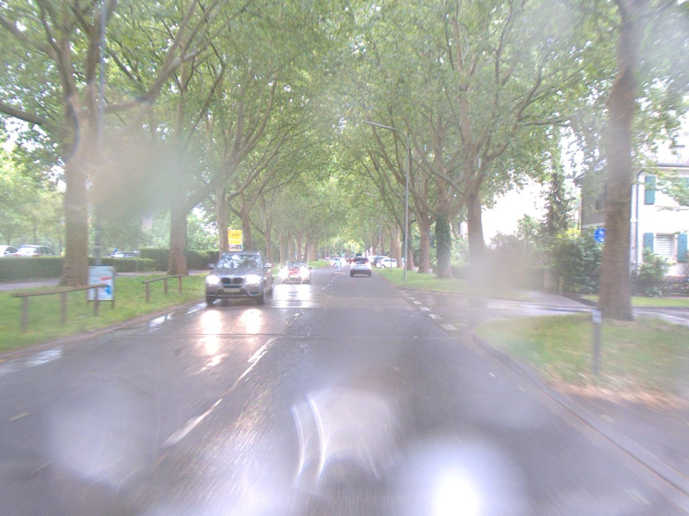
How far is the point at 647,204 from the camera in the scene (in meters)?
40.0

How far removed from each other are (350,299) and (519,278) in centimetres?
2444

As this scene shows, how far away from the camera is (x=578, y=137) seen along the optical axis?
3535cm

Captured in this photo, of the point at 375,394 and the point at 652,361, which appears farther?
the point at 652,361

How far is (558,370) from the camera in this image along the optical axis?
9291mm

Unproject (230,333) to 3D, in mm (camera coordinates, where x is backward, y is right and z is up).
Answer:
(-14362, -2173, -1371)

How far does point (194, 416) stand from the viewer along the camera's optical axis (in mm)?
7049

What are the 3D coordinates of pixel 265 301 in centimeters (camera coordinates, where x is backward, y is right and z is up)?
(-2452, -257, -136)

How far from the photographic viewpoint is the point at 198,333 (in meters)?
14.5

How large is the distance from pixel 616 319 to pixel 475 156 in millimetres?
20536

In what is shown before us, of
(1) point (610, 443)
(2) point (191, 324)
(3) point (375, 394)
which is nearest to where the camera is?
(1) point (610, 443)

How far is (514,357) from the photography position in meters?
10.7

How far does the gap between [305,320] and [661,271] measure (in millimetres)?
25242

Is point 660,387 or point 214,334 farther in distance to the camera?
point 214,334

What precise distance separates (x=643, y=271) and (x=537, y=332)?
1109 inches

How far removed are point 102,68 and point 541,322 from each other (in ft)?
41.8

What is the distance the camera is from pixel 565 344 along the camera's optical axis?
36.3 ft

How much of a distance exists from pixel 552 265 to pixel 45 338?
31017 millimetres

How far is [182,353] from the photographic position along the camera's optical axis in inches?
454

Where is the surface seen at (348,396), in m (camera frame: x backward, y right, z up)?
(-8.21, 0.04, -1.45)

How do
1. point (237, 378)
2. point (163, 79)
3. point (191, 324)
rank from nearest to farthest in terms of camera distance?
point (237, 378) < point (191, 324) < point (163, 79)

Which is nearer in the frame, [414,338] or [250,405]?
[250,405]

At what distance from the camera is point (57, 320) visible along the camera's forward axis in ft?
52.4
